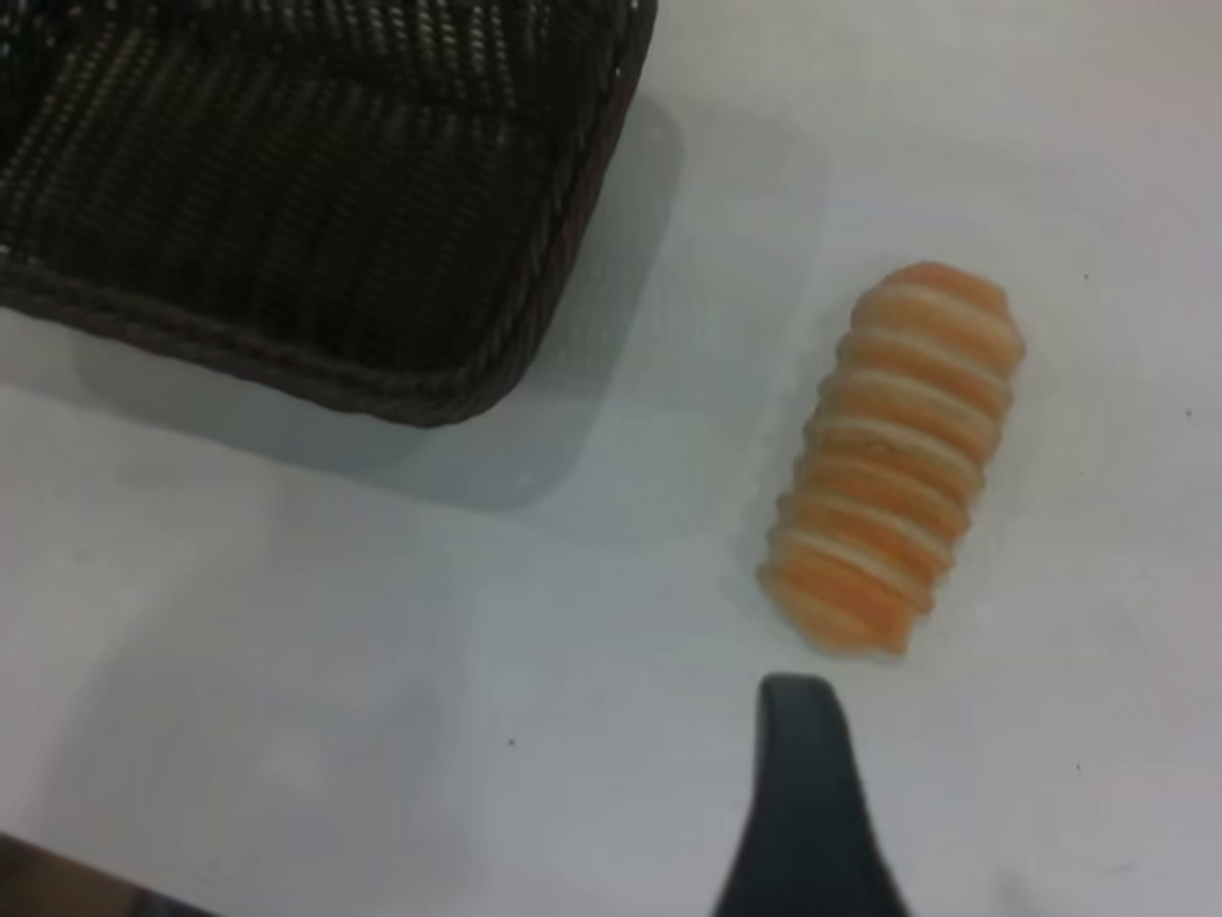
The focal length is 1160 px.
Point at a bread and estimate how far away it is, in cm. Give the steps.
Position in the image: (894, 453)
Edge pixels: (823, 647), (964, 271)
Apparent span = sqrt((964 - 823)^2 + (647 - 271)^2) = 402 px
Physical span ≈ 14.8 cm
Distance = focal length * physical span / apparent span = 1160 * 14.8 / 402 = 42.7 cm
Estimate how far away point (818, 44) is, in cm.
51.4
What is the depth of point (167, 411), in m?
0.49
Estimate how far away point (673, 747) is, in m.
0.41
